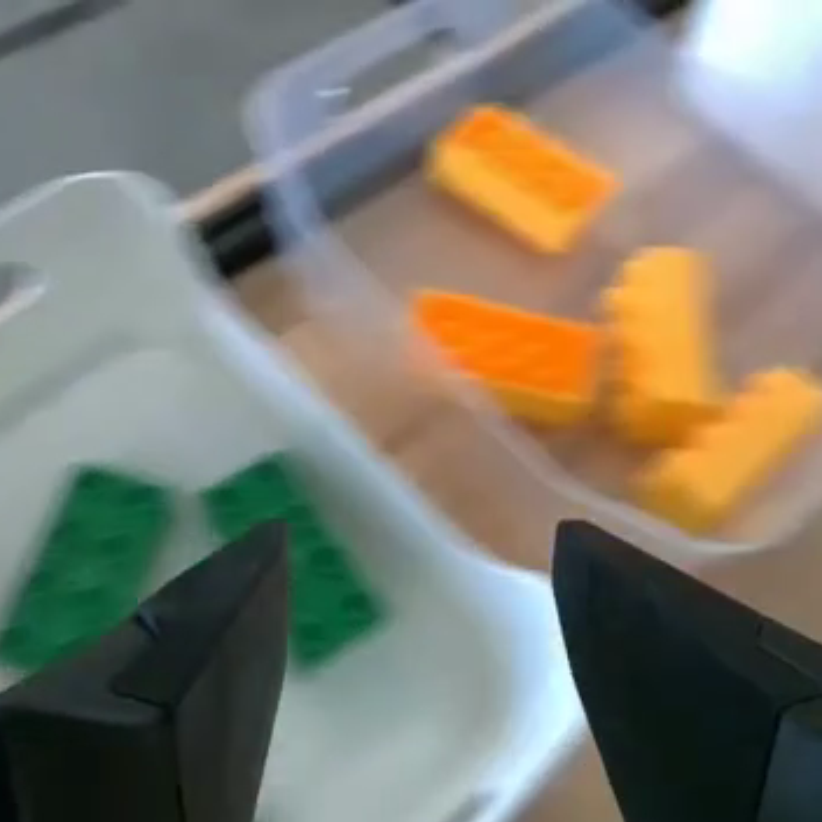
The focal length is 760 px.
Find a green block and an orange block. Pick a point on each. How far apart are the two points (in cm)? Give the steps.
Green block: pixel (110, 521), depth ≈ 23.7 cm
Orange block: pixel (706, 475), depth ≈ 23.8 cm
Offset across the image ≈ 18.8 cm
Depth offset = 23.8 - 23.7 = 0.1 cm
Total distance = √(offset across the image² + depth offset²) = √(18.8² + 0.1²) = 18.8 cm
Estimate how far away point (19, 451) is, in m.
0.261
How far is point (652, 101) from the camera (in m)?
0.358
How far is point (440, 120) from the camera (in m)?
0.310
